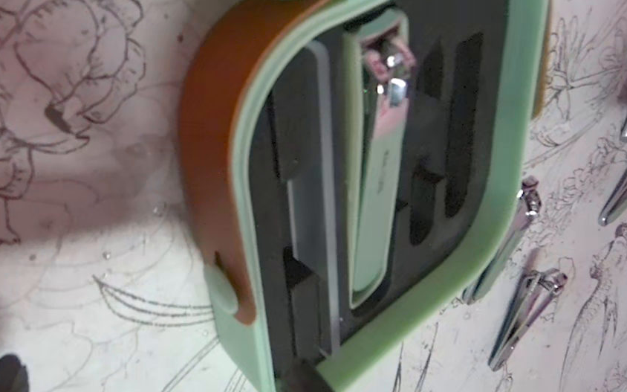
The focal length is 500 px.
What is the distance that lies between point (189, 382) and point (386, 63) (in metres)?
0.09

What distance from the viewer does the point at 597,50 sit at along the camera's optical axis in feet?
0.81

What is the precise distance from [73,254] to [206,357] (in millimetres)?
57

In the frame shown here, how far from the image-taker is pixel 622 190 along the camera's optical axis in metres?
0.34

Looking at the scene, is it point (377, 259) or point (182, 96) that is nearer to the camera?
point (182, 96)

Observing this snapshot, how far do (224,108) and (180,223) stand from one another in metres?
0.04

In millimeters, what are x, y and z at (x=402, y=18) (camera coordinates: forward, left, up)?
(118, -19, 37)

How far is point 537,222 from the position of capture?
0.906 feet

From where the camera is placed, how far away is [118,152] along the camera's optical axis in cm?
9.7

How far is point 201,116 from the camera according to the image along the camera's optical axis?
0.320ft

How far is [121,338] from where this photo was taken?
11.8cm

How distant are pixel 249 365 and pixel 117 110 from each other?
7.0 cm

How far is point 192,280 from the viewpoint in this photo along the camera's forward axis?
128mm

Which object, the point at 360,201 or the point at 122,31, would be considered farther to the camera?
the point at 360,201

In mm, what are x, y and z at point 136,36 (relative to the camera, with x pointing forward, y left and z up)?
(89, 33, 28)

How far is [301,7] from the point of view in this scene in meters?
0.09

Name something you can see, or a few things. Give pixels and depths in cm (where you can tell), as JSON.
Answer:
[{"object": "orange-brown band", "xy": [209, 130]}, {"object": "slim grey file", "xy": [328, 180], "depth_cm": 12.4}, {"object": "green-handled nail clipper", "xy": [381, 161], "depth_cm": 13.2}]

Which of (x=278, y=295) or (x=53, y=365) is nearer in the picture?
(x=53, y=365)
